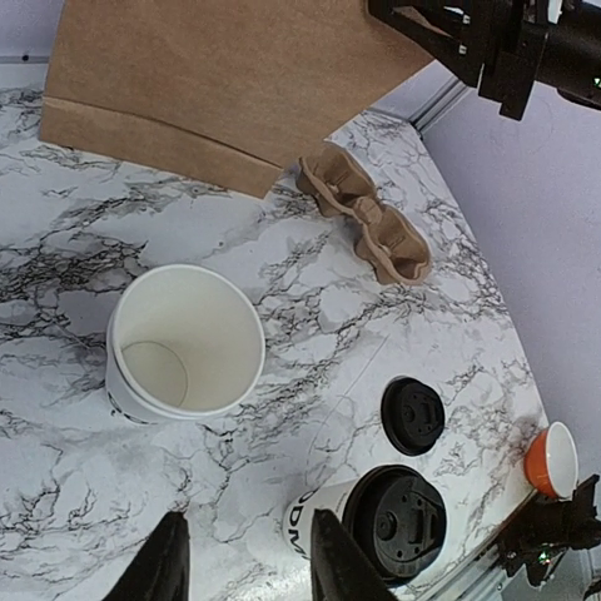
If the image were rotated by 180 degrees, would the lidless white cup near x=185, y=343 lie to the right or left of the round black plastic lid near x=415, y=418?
right
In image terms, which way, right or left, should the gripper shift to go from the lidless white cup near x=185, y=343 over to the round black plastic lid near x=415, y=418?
right
